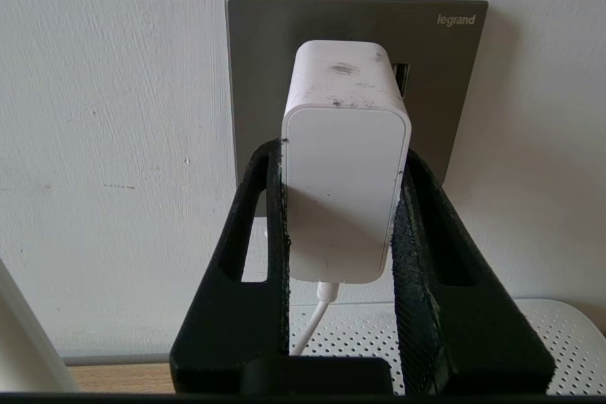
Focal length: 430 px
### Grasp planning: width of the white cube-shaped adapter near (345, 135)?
about 1.2 inches

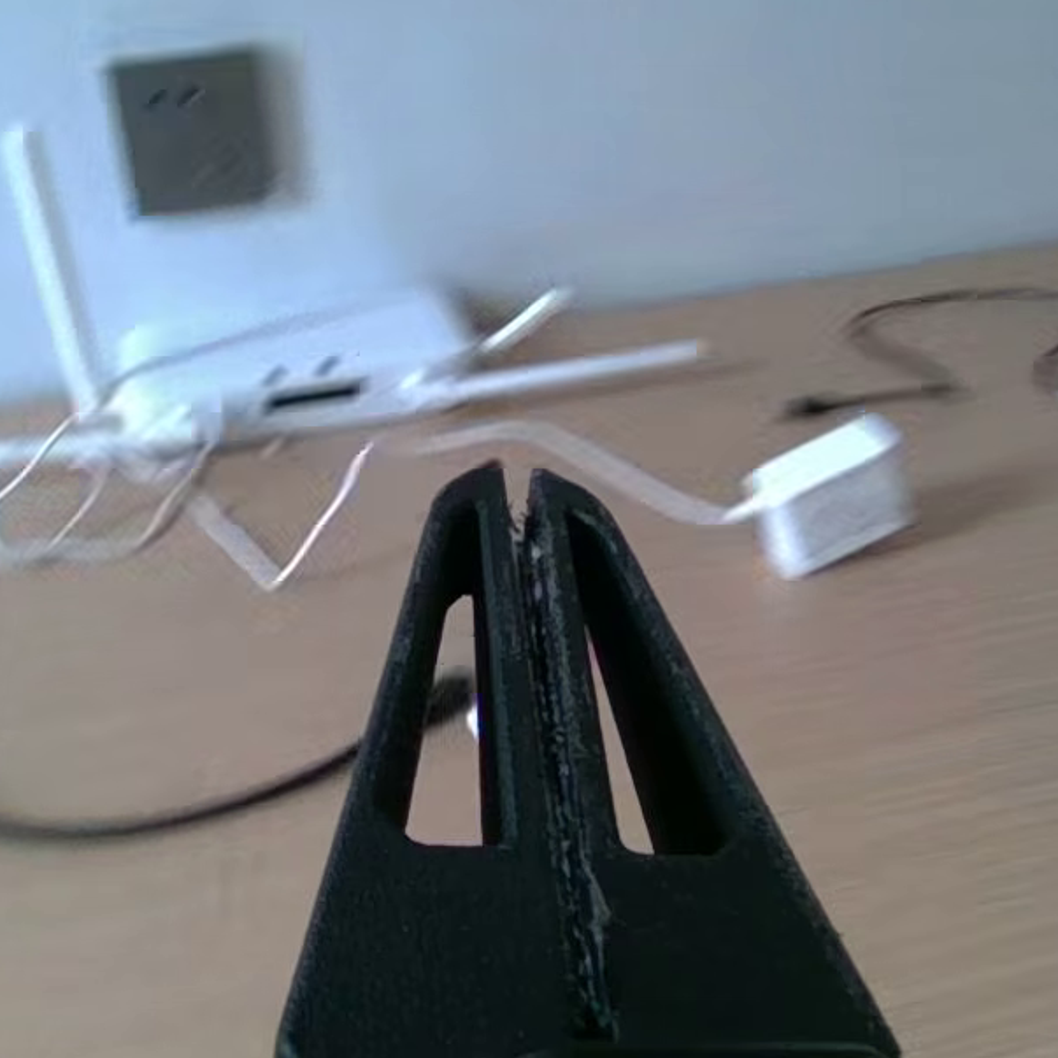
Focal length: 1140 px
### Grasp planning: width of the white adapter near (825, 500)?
about 2.5 inches

